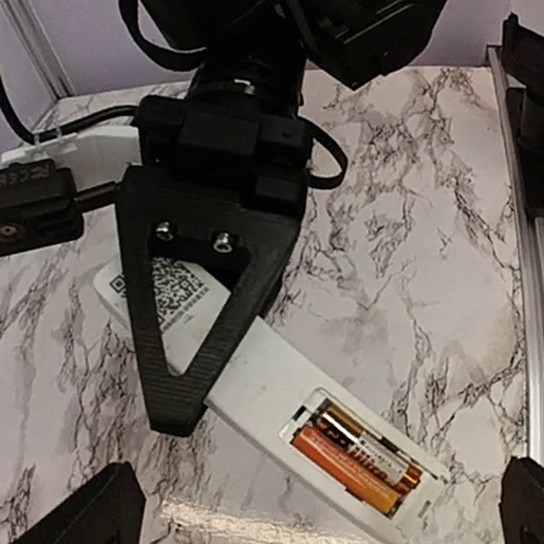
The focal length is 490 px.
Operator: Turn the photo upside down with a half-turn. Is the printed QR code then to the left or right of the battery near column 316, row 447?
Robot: right
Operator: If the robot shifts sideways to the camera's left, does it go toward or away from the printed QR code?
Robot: toward
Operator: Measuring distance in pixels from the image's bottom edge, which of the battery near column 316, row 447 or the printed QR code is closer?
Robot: the battery
